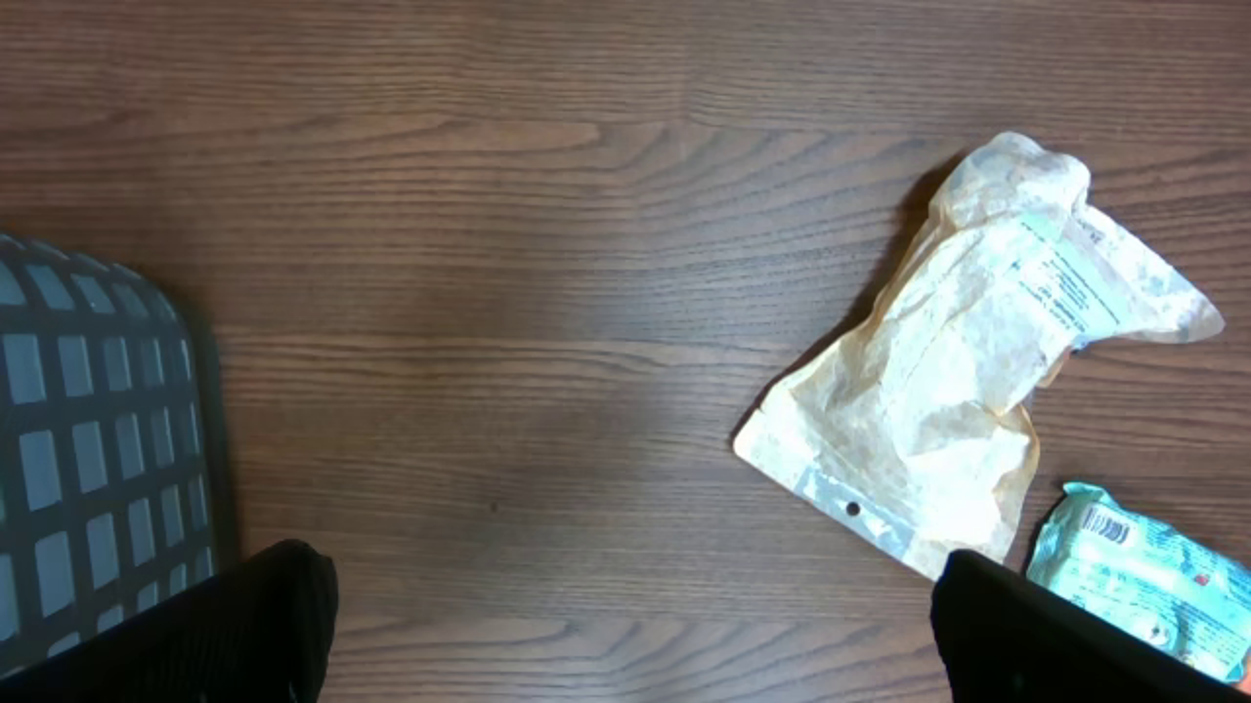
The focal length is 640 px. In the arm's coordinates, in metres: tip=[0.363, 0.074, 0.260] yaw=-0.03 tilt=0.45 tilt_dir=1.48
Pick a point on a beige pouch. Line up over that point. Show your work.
Beige pouch: pixel (892, 430)
Where the gripper would land: (612, 407)
Gap right in the picture ≈ 0.146 m
Gap up in the picture ≈ -0.008 m
Picture right, in the arm's axes = (cos(yaw), sin(yaw)) = (cos(-0.03), sin(-0.03)) = (1.000, -0.030)
Picture up, in the arm's axes = (-sin(yaw), cos(yaw)) = (0.030, 1.000)
Move = gap right × picture right + gap up × picture up = 0.146 × (1.000, -0.030) + (-0.008) × (0.030, 1.000) = (0.146, -0.012) m
Goal = tip + move = (0.363, 0.074) + (0.146, -0.012) = (0.509, 0.062) m
Distance to move = √(0.146² + (-0.012)²) = 0.146 m
Already lined up (within 0.02 m)? 0.146 ≥ 0.02, so no
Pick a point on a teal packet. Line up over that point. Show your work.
Teal packet: pixel (1115, 563)
Where the gripper would land: (612, 407)
Gap right in the picture ≈ 0.279 m
Gap up in the picture ≈ -0.083 m
Picture right, in the arm's axes = (cos(yaw), sin(yaw)) = (cos(-0.03), sin(-0.03)) = (1.000, -0.030)
Picture up, in the arm's axes = (-sin(yaw), cos(yaw)) = (0.030, 1.000)
Move = gap right × picture right + gap up × picture up = 0.279 × (1.000, -0.030) + (-0.083) × (0.030, 1.000) = (0.277, -0.091) m
Goal = tip + move = (0.363, 0.074) + (0.277, -0.091) = (0.640, -0.017) m
Distance to move = √(0.277² + (-0.091)²) = 0.292 m
Already lined up (within 0.02 m)? 0.292 ≥ 0.02, so no
